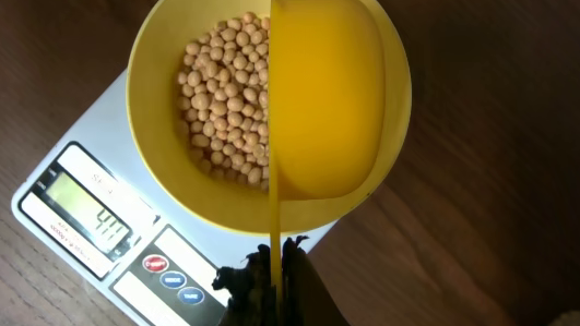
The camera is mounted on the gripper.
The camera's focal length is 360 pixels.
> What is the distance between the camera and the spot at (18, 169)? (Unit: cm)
21.1 cm
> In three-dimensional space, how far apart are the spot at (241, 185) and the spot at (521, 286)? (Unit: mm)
214 mm
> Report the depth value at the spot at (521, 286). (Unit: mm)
258 mm
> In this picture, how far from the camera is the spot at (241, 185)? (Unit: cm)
18.3 cm
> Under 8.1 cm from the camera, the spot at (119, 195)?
no
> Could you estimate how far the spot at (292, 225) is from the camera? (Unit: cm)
15.2 cm
